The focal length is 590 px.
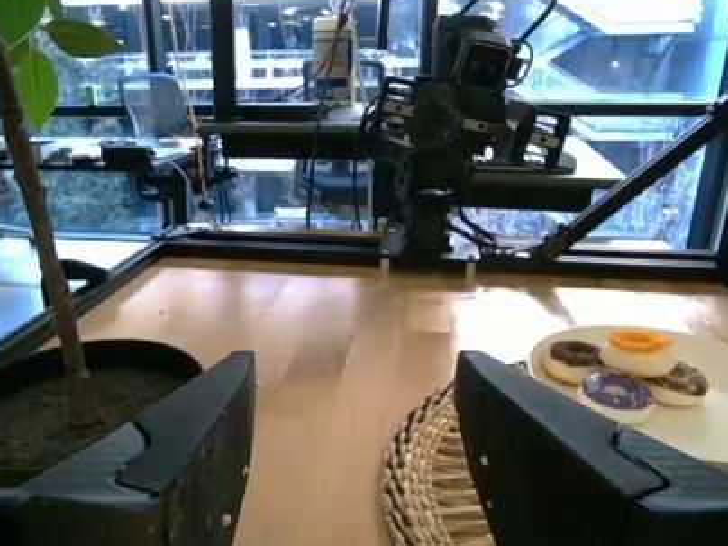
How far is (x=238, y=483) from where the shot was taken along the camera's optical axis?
8.7 cm

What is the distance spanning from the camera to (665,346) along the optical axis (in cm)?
44.7

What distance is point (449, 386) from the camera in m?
0.485

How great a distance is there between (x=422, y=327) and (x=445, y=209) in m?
0.204

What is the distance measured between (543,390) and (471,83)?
1.833 feet

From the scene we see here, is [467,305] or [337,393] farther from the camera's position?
[467,305]

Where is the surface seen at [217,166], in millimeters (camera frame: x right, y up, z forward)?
(-312, 225, 1209)

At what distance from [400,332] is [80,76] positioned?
4.224m

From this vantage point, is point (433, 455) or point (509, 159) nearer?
point (433, 455)

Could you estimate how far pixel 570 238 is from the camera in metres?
0.747

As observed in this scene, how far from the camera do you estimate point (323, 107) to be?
1.152 metres

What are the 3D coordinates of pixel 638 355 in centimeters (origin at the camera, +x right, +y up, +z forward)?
(19.9, -6.1, 44.5)

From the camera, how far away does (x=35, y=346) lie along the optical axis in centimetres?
54.1

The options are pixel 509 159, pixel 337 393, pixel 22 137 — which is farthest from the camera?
pixel 509 159

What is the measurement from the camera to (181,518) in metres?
0.059

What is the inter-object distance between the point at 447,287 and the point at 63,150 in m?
1.976

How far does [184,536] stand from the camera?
6.1 cm

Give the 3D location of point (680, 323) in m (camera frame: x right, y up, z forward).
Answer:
(0.319, -0.051, 0.622)

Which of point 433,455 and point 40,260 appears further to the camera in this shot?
point 433,455

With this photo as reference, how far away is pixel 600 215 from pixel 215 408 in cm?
70.2

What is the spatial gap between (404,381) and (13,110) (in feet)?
1.197

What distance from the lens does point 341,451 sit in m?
0.405

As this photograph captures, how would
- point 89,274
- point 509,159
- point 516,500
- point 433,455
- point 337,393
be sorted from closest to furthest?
point 516,500 → point 433,455 → point 337,393 → point 509,159 → point 89,274
